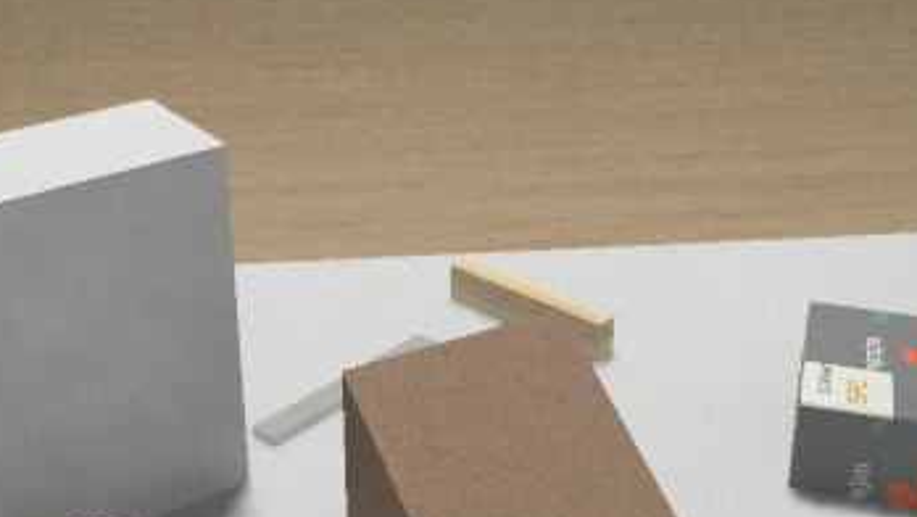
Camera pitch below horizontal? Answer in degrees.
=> 27
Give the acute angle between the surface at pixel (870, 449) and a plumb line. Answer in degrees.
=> 0
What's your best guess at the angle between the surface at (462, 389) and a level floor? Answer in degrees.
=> 32
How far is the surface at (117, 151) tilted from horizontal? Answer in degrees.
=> 0
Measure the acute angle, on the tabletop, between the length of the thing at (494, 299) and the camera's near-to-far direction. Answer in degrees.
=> 49
